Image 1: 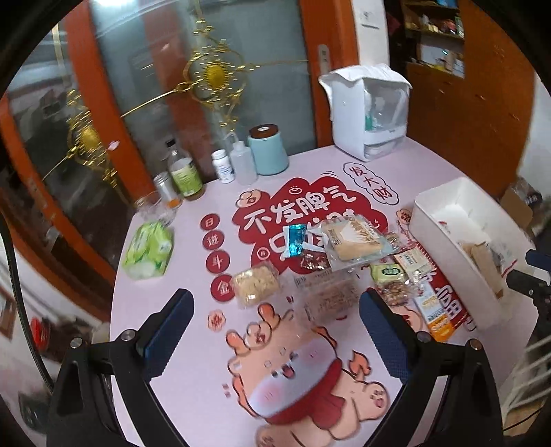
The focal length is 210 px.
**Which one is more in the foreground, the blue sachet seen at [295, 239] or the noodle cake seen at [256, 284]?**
the noodle cake

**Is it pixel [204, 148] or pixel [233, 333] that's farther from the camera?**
pixel [204, 148]

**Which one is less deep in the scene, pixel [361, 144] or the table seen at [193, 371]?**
the table seen at [193, 371]

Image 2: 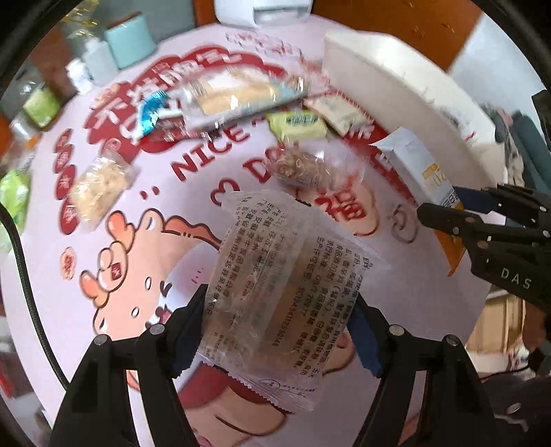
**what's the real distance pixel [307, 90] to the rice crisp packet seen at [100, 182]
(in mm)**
262 millimeters

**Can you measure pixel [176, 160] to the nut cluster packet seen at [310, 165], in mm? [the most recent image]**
143 millimeters

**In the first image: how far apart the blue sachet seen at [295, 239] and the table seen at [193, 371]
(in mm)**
314 millimeters

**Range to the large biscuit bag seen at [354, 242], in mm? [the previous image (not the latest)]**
358 millimeters

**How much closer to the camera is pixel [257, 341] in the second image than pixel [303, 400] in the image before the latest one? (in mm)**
151 millimeters

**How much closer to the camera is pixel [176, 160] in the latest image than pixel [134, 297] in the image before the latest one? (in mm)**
196 millimeters

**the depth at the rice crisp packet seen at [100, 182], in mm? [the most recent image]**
165 millimeters

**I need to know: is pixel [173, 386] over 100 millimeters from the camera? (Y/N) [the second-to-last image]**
Y

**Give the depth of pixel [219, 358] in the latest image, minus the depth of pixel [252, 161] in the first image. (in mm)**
-501 millimeters

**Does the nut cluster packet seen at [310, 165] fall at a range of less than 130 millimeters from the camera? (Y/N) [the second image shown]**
N

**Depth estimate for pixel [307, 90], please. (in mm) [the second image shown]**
215 millimeters

